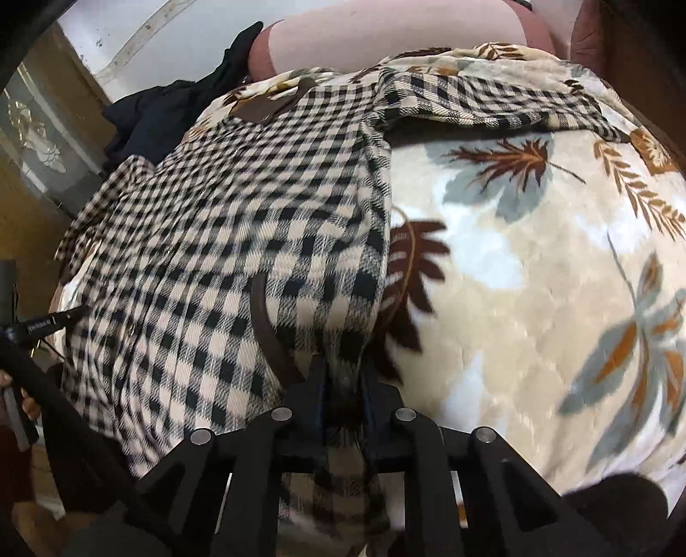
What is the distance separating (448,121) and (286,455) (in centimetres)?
23.2

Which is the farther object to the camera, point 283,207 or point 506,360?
point 283,207

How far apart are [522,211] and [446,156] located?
3.29 inches

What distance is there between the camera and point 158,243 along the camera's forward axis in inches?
10.34

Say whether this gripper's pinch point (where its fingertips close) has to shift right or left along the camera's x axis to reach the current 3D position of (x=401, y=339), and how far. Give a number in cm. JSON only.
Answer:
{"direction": "right", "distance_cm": 3.1}

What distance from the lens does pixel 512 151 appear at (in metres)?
0.172

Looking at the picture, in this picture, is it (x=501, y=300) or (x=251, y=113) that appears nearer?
(x=501, y=300)

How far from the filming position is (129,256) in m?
0.282

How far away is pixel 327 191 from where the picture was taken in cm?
20.4

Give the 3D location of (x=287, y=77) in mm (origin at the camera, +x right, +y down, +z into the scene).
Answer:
(-122, -519, 470)

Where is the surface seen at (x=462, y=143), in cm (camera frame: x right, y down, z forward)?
(11.3, -13.6, 19.3)

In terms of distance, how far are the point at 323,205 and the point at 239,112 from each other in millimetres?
381

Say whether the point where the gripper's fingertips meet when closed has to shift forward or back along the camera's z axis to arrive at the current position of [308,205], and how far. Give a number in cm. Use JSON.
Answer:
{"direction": "forward", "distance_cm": 6.9}

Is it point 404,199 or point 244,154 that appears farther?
point 244,154

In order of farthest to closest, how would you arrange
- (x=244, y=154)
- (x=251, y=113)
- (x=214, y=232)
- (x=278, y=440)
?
1. (x=251, y=113)
2. (x=244, y=154)
3. (x=214, y=232)
4. (x=278, y=440)

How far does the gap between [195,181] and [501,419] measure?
1.358 ft

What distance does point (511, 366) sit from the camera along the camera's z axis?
105mm

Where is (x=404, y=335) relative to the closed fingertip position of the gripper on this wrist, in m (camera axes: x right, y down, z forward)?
(0.033, -0.015, 0.001)

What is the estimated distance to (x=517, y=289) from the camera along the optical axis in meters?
0.121

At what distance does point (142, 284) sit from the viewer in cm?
23.2

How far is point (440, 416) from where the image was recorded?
0.347 ft

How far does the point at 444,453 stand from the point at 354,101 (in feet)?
1.316

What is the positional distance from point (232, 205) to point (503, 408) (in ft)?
0.893

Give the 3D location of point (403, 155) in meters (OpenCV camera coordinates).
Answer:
(0.057, -0.120, 0.204)

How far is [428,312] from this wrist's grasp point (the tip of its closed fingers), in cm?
5.3

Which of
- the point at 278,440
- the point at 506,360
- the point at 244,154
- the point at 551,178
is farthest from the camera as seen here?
the point at 244,154

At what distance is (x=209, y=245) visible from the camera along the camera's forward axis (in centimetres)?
21.8
